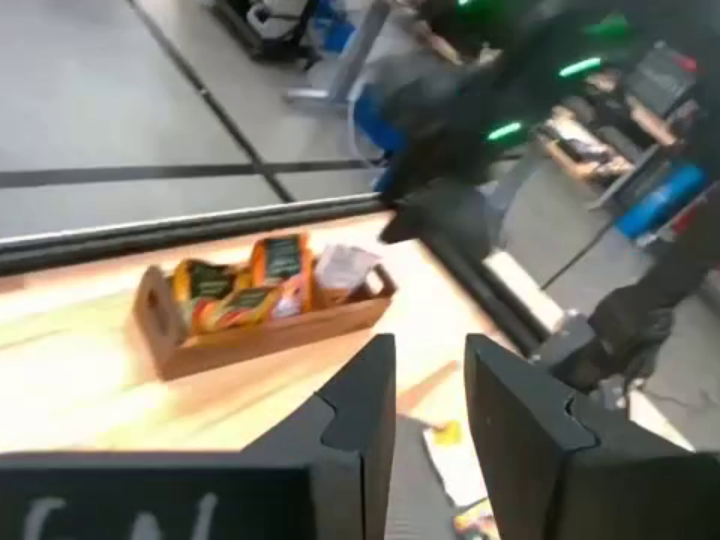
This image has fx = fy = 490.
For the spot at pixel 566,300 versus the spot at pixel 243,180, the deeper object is the spot at pixel 566,300.
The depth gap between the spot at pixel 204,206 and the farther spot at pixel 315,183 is 1.6 feet.
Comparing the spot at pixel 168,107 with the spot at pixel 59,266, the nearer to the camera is the spot at pixel 59,266.
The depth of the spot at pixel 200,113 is 7.4 feet.
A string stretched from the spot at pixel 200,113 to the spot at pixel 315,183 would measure 2.0 feet.
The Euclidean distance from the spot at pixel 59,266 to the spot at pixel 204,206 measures 4.8 feet.
